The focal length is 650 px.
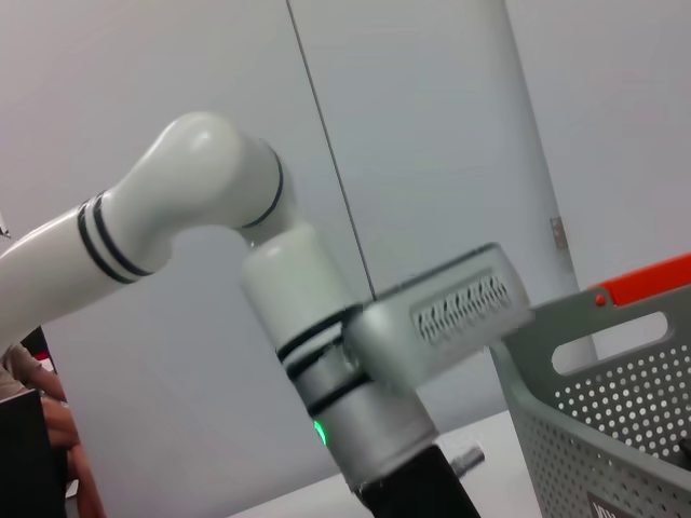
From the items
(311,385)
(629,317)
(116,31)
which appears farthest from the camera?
(116,31)

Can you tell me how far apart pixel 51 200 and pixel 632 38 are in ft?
2.204

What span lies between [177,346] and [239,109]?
301 mm

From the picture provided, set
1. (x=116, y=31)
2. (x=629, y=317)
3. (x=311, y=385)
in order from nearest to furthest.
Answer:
1. (x=311, y=385)
2. (x=629, y=317)
3. (x=116, y=31)

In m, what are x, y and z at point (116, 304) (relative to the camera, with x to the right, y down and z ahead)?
(-0.286, 0.052, 0.799)

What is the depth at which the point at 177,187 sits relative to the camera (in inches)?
14.47

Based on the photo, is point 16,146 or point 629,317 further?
point 16,146

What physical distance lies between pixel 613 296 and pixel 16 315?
0.454 metres

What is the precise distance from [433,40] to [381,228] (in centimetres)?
24.1

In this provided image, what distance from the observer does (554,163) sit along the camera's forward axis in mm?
834

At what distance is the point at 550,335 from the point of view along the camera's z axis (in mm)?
539

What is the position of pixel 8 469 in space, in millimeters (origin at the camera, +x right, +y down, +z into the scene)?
(-336, 204, 645)

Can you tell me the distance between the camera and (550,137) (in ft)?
2.712

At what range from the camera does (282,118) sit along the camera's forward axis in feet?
2.635

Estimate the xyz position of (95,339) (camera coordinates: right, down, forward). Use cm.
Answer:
(-31.0, 9.4, 79.8)

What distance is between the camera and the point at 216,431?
32.44 inches

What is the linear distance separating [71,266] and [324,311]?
0.162m

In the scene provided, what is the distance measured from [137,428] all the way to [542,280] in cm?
55.4

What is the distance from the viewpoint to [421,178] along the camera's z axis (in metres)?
0.843

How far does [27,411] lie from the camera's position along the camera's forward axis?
660 mm

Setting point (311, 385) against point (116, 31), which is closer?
point (311, 385)

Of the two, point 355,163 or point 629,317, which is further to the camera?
point 355,163

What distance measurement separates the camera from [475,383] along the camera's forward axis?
88.0cm
